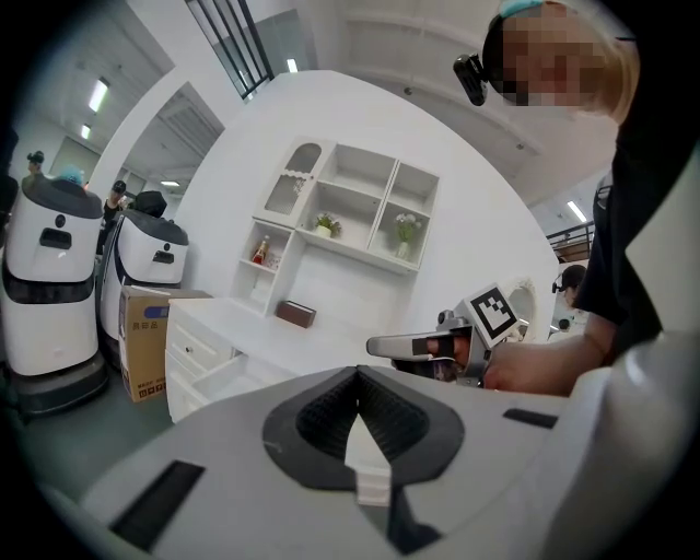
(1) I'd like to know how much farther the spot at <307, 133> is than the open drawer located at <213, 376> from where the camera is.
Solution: Roughly 83.6 cm.
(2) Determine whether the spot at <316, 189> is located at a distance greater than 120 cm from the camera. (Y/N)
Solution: N.
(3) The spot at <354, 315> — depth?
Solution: Roughly 105.5 cm.
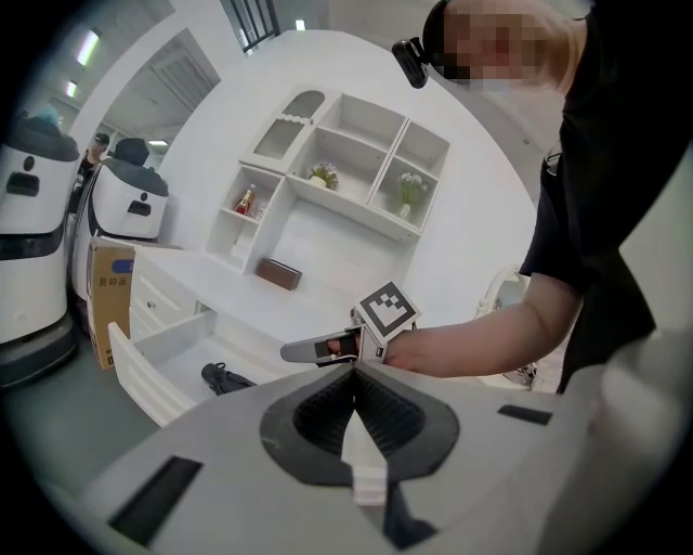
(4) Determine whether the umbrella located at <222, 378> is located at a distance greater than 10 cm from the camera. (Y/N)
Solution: Y.
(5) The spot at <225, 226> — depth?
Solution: Roughly 76.3 cm.
